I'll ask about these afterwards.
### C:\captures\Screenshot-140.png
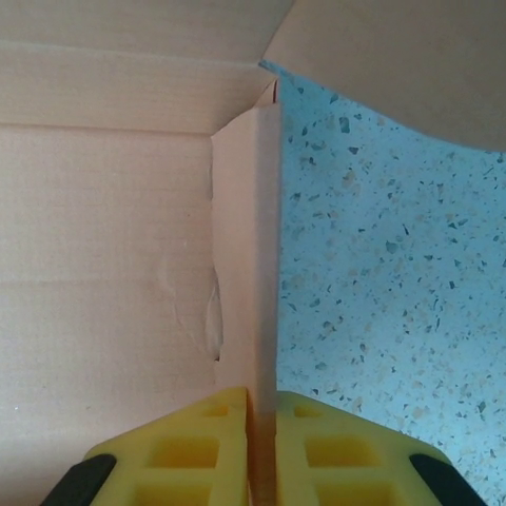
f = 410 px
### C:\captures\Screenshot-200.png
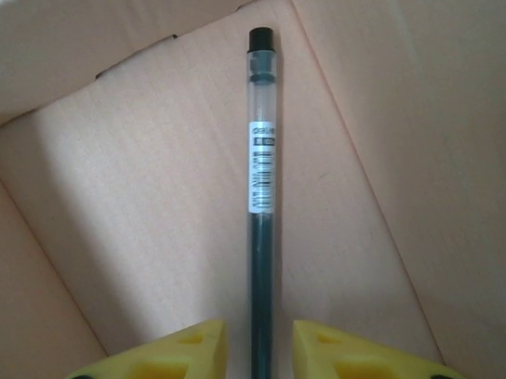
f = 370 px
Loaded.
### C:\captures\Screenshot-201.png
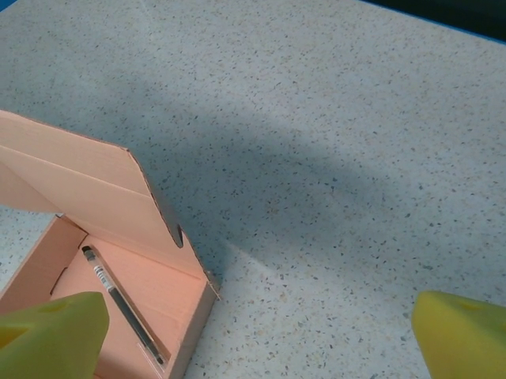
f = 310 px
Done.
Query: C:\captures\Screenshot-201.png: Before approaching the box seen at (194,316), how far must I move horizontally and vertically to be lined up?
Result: 1.8 inches left and 4.3 inches down, roughly.
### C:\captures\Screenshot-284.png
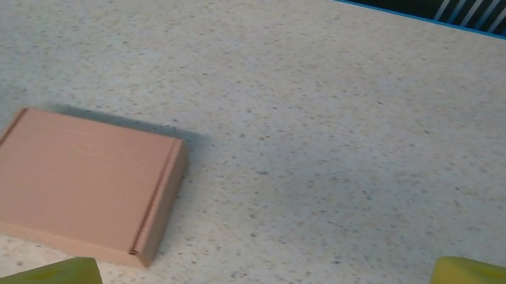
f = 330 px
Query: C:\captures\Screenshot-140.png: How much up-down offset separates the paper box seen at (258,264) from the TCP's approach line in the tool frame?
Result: 1.5 inches up in the wrist view.
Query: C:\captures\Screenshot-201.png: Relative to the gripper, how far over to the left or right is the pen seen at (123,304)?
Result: It comes to 4.5 inches left.
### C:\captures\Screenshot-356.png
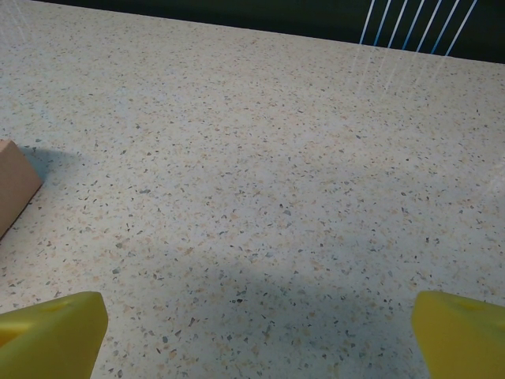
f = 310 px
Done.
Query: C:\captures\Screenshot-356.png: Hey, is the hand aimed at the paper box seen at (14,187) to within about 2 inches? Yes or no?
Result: No.
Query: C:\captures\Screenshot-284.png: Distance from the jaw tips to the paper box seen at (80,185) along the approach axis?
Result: Approximately 6.0 inches.
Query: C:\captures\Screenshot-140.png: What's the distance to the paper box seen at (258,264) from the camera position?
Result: I'd say 3.0 inches.
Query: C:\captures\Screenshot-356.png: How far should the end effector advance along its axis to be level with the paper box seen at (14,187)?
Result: Approximately 4.2 inches.
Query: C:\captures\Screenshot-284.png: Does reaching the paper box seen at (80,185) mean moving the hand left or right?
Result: Left.
